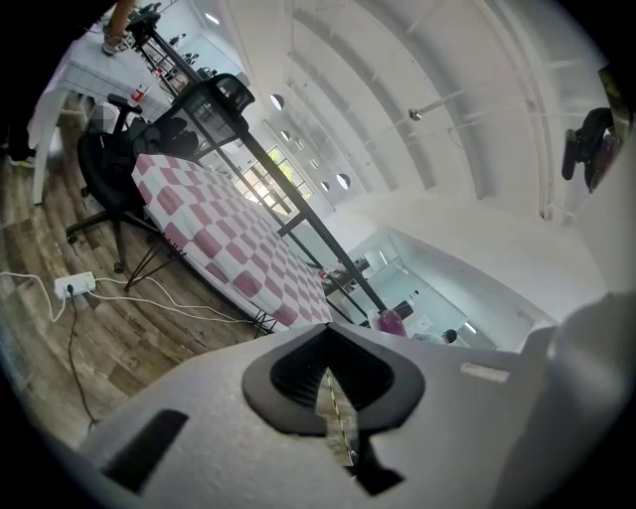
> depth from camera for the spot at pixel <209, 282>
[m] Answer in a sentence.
In this image, the depth of the spot at pixel <209, 282> is roughly 1.049m.
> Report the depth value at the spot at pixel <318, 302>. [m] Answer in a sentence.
Looking through the camera, the spot at pixel <318, 302> is about 0.846m away.
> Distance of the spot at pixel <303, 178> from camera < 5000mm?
no
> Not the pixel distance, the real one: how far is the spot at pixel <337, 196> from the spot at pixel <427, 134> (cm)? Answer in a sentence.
The distance separating the spot at pixel <337, 196> and the spot at pixel <427, 134> is roughly 437.7cm.
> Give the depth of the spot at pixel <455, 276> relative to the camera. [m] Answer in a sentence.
The camera is separated from the spot at pixel <455, 276> by 2.790m.
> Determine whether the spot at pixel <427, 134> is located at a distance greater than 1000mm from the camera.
yes
